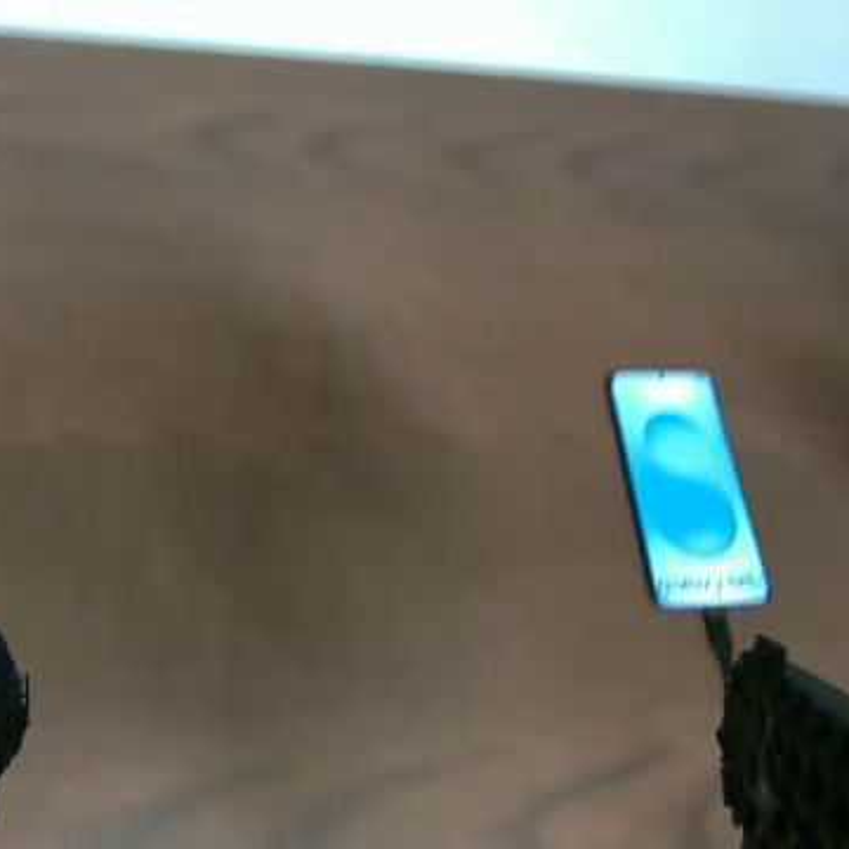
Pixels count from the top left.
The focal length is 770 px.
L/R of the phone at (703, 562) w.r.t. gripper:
right
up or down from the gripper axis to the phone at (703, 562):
down
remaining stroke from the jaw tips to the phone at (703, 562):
0.31 meters
